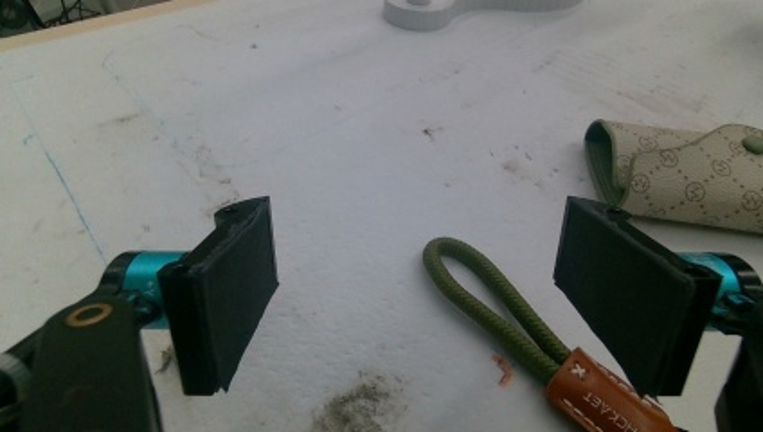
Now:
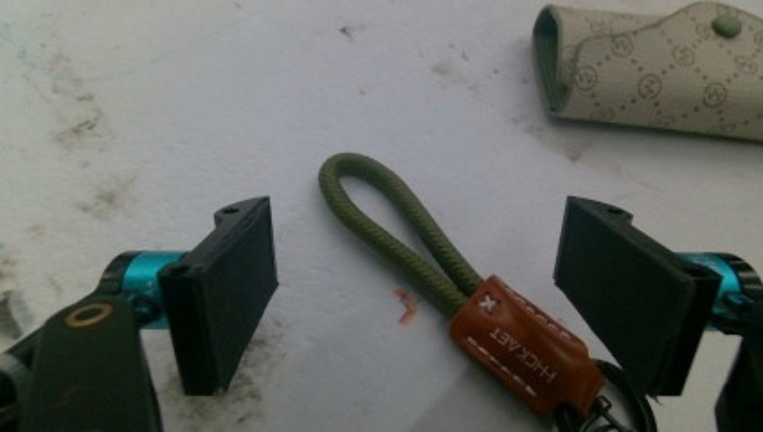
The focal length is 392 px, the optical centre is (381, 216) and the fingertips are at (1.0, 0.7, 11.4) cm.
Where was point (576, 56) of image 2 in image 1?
[631, 166]
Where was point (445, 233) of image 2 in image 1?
[533, 308]
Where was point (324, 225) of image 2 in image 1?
[428, 297]
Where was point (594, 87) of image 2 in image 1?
[648, 190]
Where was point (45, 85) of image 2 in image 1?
[194, 170]
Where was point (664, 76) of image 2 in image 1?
[707, 184]
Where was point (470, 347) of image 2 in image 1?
[566, 408]
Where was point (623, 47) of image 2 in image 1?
[670, 160]
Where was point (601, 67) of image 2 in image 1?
[653, 175]
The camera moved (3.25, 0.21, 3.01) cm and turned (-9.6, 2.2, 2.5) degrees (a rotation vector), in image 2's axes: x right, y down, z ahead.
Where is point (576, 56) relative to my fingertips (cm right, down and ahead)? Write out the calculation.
Match in image 1: (631, 166)
Lens distortion: small
Corrected for the turn = (631, 166) rotated by (9.6, -2.2, -2.5) degrees = (615, 88)
Parallax in x = 615 - 576 = 39 px
Pixels from centre = 615 - 381 = 234 px
Depth = (focal length * move right - pixels from centre * move ahead) / parallax = (392 * 3.25 - 234 * 3.01) / 39 = (1274 - 704.34) / 39 = 569.66 / 39 = 14.6 cm
Right of the camera = (x - centre x) * depth / focal length = (576 - 381) * 14.6 / 392 = 7.3 cm
Down from the camera = (y - centre y) * depth / focal length = (56 - 216) * 14.6 / 392 = -6.0 cm
From the fingertips = (right, down, depth) - fingertips = (7.3, -6.0, 14.6) - (1.0, 0.7, 11.4) = (6.3, -6.7, 3.2) cm
Would closing now pinch that exact spot? no
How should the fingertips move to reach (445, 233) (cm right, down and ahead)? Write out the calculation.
Match in image 1: (533, 308)
Lens distortion: small
Corrected for the turn = (533, 308) rotated by (9.6, -2.2, -2.5) degrees = (515, 234)
Parallax in x = 515 - 445 = 70 px
Pixels from centre = 515 - 381 = 134 px
Depth = (focal length * move right - pixels from centre * move ahead) / parallax = (392 * 3.25 - 134 * 3.01) / 70 = (1274 - 403.34) / 70 = 870.66 / 70 = 12.4 cm
Right of the camera = (x - centre x) * depth / focal length = (445 - 381) * 12.4 / 392 = 2.0 cm
Down from the camera = (y - centre y) * depth / focal length = (233 - 216) * 12.4 / 392 = 0.5 cm
From the fingertips = (right, down, depth) - fingertips = (2.0, 0.5, 12.4) - (1.0, 0.7, 11.4) = (1.0, -0.2, 1.0) cm
Would closing now pinch that exact spot? maybe
